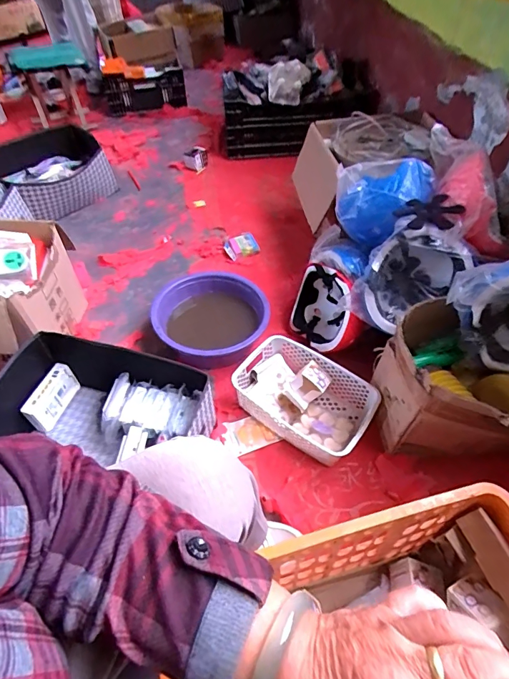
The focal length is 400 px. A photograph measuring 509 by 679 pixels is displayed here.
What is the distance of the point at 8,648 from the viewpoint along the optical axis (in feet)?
0.684

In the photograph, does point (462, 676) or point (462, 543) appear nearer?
point (462, 676)

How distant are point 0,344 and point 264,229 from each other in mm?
925

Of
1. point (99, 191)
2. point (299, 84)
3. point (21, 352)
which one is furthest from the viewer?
point (99, 191)

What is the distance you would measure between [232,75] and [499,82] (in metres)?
1.099

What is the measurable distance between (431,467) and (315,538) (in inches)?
17.92

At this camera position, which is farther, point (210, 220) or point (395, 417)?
point (210, 220)

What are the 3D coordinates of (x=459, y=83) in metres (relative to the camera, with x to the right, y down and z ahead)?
(0.581, -0.727, 1.145)

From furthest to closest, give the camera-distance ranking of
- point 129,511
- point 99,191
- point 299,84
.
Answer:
1. point 99,191
2. point 299,84
3. point 129,511

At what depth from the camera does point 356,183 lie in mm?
876

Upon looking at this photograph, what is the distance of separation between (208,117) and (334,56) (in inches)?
28.78

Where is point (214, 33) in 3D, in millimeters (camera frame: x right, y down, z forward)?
(-231, -1782, 2353)

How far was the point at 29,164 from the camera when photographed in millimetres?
1721

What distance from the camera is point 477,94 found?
1.030 meters

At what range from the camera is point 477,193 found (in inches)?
30.29

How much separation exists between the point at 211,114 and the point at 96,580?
226.6 cm

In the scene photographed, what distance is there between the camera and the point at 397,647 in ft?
0.721

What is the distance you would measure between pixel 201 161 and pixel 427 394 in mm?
1434

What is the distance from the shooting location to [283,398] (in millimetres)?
944

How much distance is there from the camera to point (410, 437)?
79.7cm

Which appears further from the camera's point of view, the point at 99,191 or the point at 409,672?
the point at 99,191

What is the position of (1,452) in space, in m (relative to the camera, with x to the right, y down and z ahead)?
(-0.165, 0.073, 0.263)

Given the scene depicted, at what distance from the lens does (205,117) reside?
209.1cm
